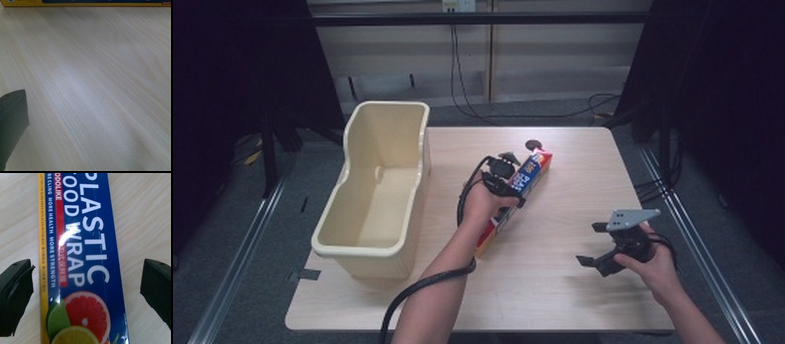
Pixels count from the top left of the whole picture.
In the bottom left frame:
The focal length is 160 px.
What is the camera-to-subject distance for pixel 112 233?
132 millimetres

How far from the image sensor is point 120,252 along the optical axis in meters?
0.161

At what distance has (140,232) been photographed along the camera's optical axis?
0.561 feet

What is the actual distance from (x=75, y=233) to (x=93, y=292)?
0.158ft

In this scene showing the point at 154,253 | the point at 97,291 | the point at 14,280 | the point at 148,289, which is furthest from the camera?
the point at 154,253

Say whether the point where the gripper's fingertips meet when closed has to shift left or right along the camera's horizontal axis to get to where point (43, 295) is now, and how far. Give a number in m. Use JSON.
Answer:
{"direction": "left", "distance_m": 0.030}

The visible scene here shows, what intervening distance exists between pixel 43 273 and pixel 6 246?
5.6 centimetres

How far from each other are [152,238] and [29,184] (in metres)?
0.142

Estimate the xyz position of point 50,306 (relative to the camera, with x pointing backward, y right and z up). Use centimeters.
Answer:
(-10.7, -2.5, -3.4)

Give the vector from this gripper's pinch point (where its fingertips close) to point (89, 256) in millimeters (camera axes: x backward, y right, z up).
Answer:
(-7, 3, 9)

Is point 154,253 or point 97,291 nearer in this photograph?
point 97,291

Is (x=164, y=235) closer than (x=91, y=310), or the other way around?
(x=91, y=310)

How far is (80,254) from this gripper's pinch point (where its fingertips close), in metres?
0.013

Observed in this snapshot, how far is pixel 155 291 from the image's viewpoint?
8.8 cm

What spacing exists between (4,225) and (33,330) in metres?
0.102

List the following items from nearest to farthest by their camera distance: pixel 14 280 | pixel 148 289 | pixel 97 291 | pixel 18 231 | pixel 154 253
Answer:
pixel 14 280
pixel 148 289
pixel 97 291
pixel 18 231
pixel 154 253

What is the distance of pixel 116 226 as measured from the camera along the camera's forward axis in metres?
0.167

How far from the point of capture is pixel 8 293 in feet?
0.211

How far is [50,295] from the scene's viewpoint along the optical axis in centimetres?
10.9

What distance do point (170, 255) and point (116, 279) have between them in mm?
85

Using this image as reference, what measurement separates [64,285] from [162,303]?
62 millimetres

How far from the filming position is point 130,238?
16.7 centimetres

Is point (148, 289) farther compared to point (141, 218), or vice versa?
point (141, 218)

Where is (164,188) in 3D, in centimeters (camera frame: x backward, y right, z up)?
(-19.0, 9.3, 8.3)

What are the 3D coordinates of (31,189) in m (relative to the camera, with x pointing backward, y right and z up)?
(-0.158, -0.057, 0.073)

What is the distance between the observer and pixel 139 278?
0.159 m

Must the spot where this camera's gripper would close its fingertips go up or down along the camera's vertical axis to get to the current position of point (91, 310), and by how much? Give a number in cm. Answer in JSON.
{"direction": "down", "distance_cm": 3.0}
